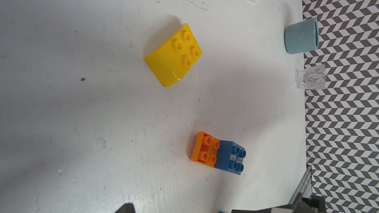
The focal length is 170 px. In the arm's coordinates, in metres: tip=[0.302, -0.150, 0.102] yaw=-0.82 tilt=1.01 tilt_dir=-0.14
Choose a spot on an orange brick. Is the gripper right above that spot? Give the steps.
Orange brick: at (204, 146)
Where the gripper would land: (127, 175)
Offset right in the image ≈ 0.082 m
Offset up in the image ≈ 0.016 m
Image right, in the arm's axes = (cos(yaw), sin(yaw)) = (cos(-0.82), sin(-0.82)) = (0.682, -0.731)
Image up, in the arm's axes = (-sin(yaw), cos(yaw)) = (0.731, 0.682)
Move = offset right × image right + offset up × image up = 0.082 × (0.682, -0.731) + 0.016 × (0.731, 0.682) = (0.068, -0.049) m
New position = tip + move = (0.302, -0.150) + (0.068, -0.049) = (0.370, -0.199) m
Length of the move = √(0.068² + (-0.049)²) = 0.084 m
Lined up (within 0.02 m)? 0.084 ≥ 0.02, so no
